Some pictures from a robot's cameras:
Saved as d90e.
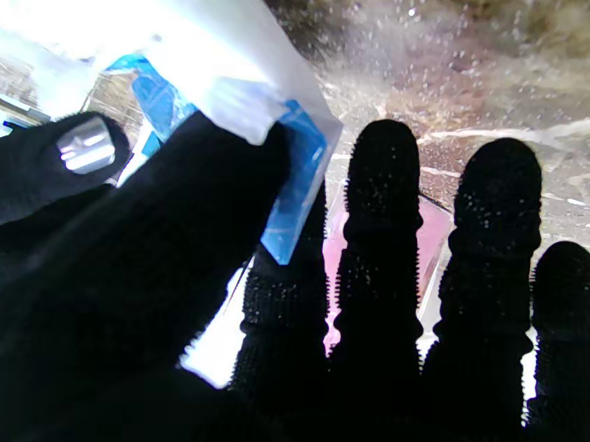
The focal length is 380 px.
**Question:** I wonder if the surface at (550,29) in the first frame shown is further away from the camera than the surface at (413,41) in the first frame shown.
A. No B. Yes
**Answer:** A. No

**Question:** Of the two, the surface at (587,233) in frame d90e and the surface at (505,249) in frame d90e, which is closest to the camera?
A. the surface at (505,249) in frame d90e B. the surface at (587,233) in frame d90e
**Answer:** A. the surface at (505,249) in frame d90e

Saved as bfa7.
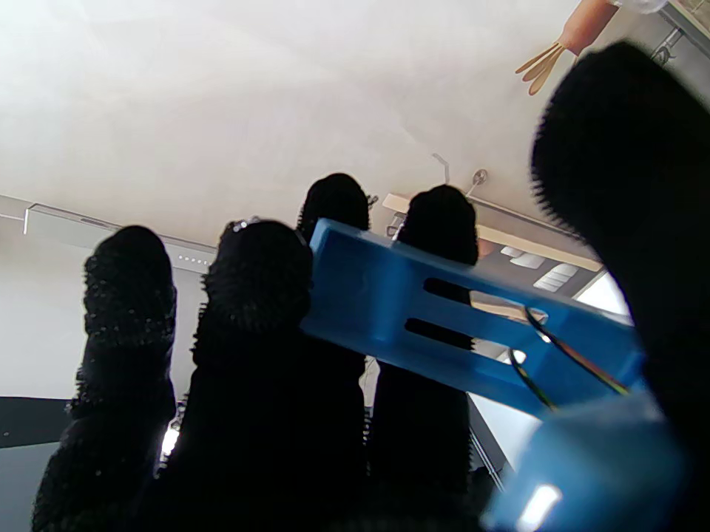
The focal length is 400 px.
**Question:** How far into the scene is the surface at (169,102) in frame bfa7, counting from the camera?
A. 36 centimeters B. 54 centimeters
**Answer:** B. 54 centimeters

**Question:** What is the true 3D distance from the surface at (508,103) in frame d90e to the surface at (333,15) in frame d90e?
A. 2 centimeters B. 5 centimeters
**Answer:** B. 5 centimeters

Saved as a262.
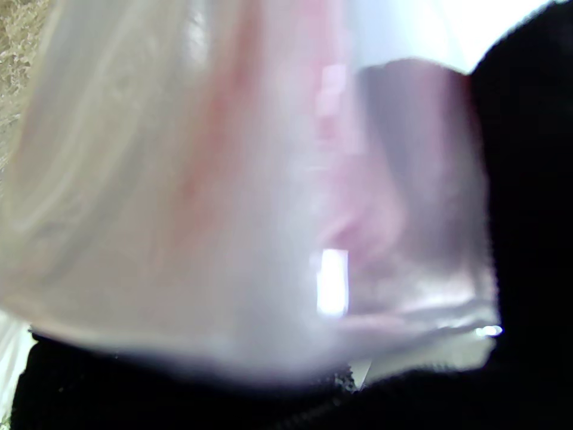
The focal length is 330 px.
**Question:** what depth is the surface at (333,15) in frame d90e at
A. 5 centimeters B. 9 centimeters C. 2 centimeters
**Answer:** B. 9 centimeters

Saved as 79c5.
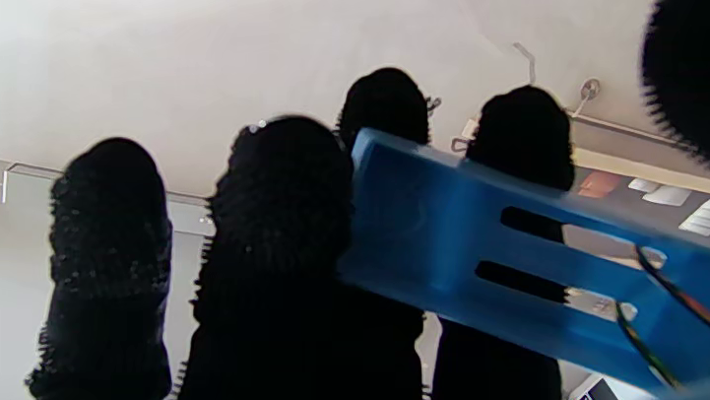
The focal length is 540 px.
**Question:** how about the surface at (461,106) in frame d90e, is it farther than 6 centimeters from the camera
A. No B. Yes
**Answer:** B. Yes

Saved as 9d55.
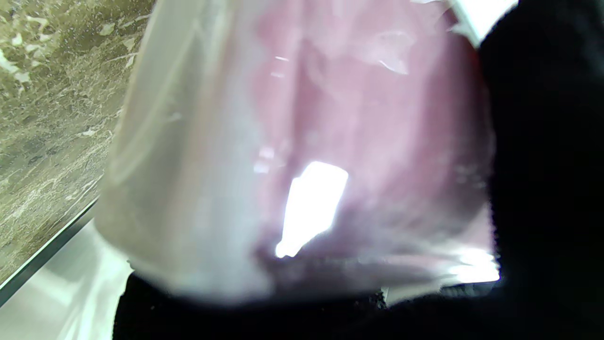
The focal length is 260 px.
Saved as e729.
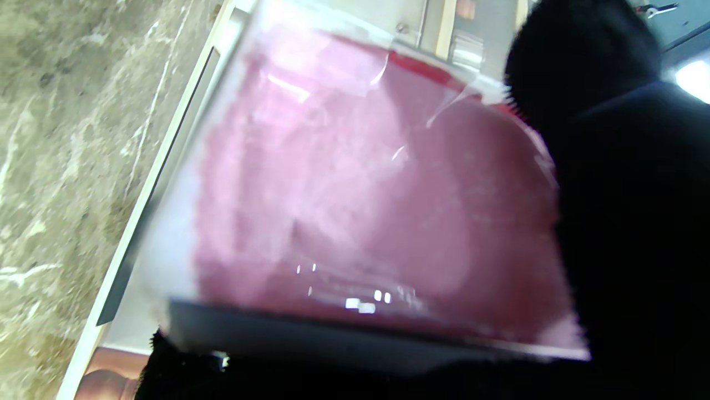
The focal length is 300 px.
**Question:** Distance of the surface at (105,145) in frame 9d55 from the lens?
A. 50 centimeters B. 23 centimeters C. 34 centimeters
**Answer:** C. 34 centimeters

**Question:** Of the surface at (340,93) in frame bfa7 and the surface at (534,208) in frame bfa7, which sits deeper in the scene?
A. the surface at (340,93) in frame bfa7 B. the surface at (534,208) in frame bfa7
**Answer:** B. the surface at (534,208) in frame bfa7

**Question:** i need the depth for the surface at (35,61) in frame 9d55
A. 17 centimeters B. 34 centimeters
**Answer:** A. 17 centimeters

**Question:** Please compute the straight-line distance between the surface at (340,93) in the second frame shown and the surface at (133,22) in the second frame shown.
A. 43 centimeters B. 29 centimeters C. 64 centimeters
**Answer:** B. 29 centimeters

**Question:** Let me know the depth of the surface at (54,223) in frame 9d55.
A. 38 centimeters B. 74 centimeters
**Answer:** A. 38 centimeters

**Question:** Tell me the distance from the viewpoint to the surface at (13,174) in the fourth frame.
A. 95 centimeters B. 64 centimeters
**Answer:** B. 64 centimeters

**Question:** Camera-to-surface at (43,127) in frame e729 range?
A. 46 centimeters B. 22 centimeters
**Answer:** B. 22 centimeters

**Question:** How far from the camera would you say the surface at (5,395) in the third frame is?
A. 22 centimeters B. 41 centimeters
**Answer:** B. 41 centimeters

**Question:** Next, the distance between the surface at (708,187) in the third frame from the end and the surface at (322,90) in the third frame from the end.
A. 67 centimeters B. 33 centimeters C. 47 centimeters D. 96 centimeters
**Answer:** A. 67 centimeters

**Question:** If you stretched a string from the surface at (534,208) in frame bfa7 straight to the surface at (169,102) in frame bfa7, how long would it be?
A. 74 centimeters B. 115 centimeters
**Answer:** A. 74 centimeters

